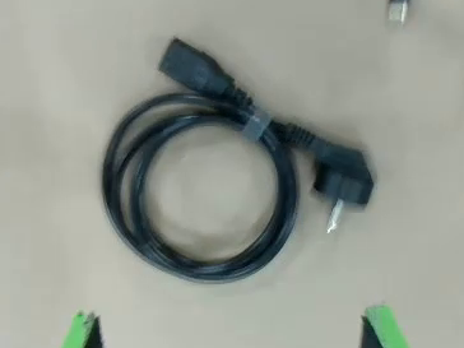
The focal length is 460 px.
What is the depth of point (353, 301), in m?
0.320
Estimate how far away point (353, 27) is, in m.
0.277
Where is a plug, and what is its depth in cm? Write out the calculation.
Position in the image: (343, 180)
Edges: (316, 191), (371, 174)
Size in pixels = √((371 - 316)² + (191 - 174)²) = 58 px
True size ≈ 3.5 cm
Depth = focal length × true size / size in pixels = 460 × 3.5 / 58 = 27.8 cm
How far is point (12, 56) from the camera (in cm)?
28.1
